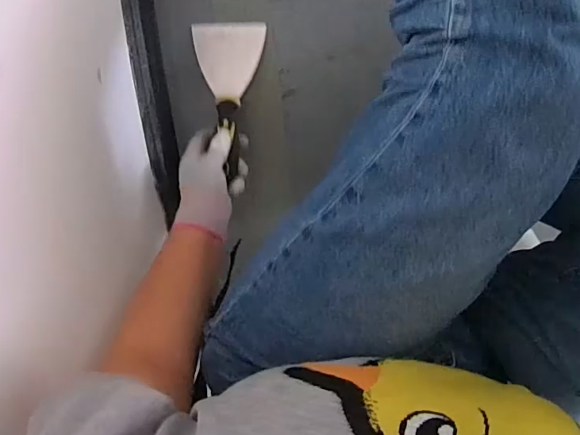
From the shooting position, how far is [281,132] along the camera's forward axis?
2.106 ft

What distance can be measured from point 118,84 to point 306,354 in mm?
361

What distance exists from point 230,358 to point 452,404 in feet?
0.664

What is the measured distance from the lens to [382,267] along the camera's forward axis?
11.70 inches

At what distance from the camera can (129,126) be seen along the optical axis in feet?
1.800

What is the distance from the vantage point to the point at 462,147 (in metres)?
0.247

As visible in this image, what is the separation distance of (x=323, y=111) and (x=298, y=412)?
1.465ft

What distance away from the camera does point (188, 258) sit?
19.39 inches

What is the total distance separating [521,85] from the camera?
22.3 centimetres

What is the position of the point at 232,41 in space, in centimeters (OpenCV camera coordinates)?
(-7.2, -21.8, 57.8)

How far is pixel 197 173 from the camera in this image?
1.876ft

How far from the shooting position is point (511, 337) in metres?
0.378

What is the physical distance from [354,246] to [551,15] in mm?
180

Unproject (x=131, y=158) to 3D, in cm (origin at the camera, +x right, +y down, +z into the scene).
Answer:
(-18.7, -6.8, 55.4)

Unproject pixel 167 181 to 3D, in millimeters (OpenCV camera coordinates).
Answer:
(-163, -46, 634)

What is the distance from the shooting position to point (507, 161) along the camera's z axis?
24.0cm
